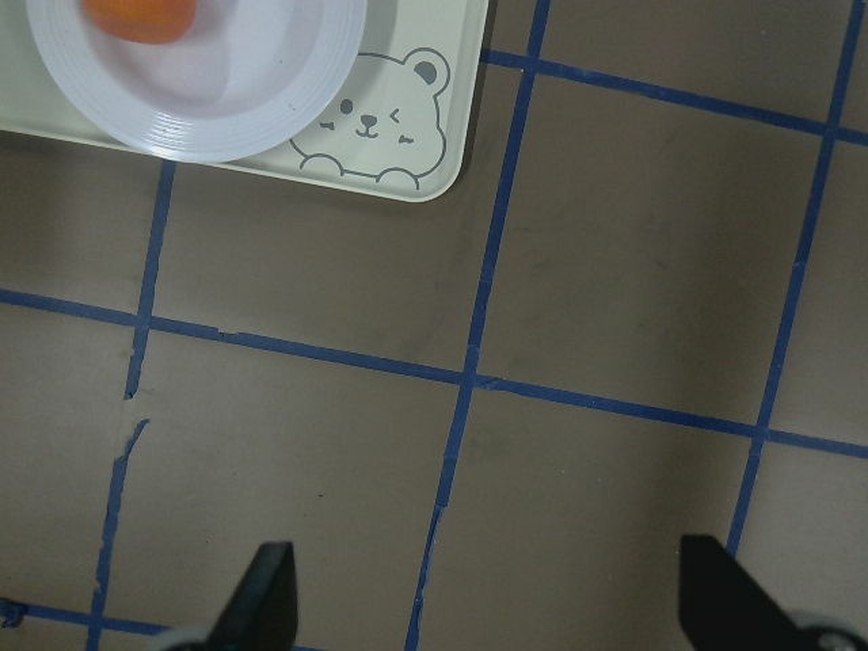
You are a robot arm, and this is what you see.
What's the approach-axis offset to the orange from the fingertips in cm? Reply in plain English.
Along the tool axis, the orange sits beyond the tool tip by 28 centimetres.
In the wrist cam, what up/down offset separates the end effector's pointing axis from the orange in cm? Reply in plain English.
For the arm to point straight at the orange, its up/down shift in the gripper's own frame is 23 centimetres up.
Looking at the image, is the orange situated on the gripper's left or right? Reply in plain English.
Aligning the TCP with the orange requires a shift to the left.
